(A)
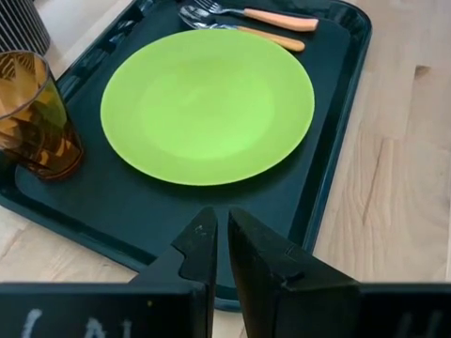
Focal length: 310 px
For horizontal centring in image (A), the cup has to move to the right.
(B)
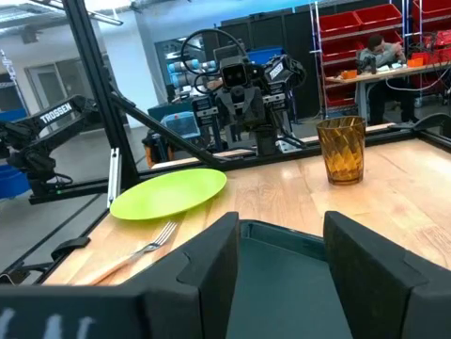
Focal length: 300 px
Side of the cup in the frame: right.
